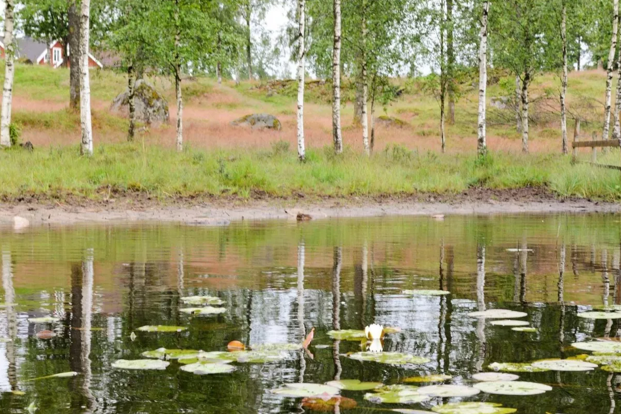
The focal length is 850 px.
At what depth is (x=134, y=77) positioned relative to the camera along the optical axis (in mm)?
42532

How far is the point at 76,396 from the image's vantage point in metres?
4.02

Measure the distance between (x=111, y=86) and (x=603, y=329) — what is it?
50.5 m

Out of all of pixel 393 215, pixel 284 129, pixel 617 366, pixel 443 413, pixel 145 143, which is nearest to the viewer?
pixel 443 413

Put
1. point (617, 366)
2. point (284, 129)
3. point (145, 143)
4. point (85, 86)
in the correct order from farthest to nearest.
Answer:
point (284, 129), point (145, 143), point (85, 86), point (617, 366)

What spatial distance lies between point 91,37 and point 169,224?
788 inches

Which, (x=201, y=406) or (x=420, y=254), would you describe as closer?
(x=201, y=406)

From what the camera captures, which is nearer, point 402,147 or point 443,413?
point 443,413

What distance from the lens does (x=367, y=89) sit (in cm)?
3867

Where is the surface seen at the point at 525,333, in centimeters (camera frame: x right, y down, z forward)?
(148, 87, 581)

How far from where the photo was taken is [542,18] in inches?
1549

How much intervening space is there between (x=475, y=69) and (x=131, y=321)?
120ft

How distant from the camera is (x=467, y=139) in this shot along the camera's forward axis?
48711mm

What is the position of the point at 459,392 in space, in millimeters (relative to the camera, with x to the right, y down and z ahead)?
(719, 892, 4057)

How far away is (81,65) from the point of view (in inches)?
926

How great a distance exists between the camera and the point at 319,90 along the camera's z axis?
64.8m

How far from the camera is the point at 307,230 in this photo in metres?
15.2

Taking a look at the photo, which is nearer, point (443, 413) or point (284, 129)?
point (443, 413)

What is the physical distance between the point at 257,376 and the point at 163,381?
498mm

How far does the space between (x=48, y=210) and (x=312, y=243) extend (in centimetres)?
703

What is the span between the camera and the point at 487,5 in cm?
2855

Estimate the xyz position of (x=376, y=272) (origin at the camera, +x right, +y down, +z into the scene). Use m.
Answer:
(0.73, 0.73, 9.37)

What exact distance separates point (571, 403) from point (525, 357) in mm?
1047
